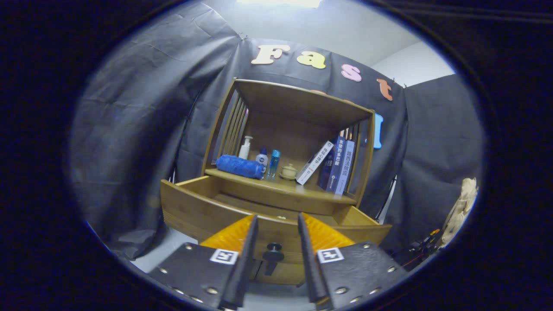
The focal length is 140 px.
Distance of the surface at x=362, y=118 from the lens? -> About 49.8 cm.
Could you work out the distance between the wooden cabinet at pixel x=298, y=129 and the small lidded jar at pixel x=288, y=171? -> About 28.8 cm.
Calculate the distance from the white pump bottle at pixel x=245, y=147 to the rolled blue towel at pixel x=239, y=166. -> 22.9 cm or so.
